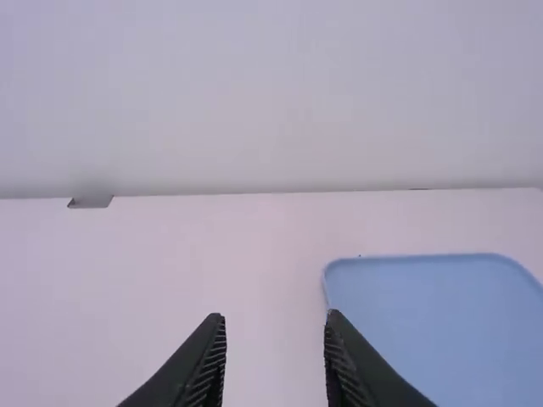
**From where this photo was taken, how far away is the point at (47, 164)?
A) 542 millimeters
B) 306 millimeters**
A

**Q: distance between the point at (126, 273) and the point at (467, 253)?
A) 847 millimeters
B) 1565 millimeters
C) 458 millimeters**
C

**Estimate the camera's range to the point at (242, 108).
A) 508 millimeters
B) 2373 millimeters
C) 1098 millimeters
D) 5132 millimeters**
A

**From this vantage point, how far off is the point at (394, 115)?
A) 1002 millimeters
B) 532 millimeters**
B

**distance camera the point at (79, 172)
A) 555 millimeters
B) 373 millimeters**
A

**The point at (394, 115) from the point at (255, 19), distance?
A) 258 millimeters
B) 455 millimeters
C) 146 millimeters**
A

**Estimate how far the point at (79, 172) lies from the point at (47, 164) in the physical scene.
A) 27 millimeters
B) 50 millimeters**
B

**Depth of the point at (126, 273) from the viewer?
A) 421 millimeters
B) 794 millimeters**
A

